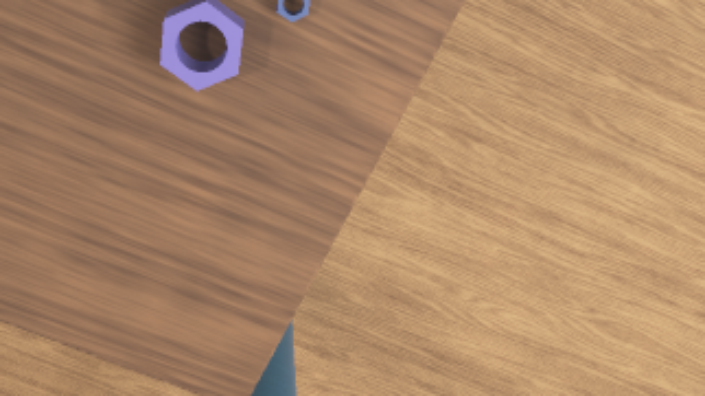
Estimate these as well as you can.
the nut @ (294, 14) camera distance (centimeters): 38
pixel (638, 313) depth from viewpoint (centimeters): 123
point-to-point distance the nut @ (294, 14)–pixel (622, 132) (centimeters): 82
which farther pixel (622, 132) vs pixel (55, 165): pixel (622, 132)
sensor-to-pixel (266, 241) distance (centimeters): 43
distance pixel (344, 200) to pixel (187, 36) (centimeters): 10
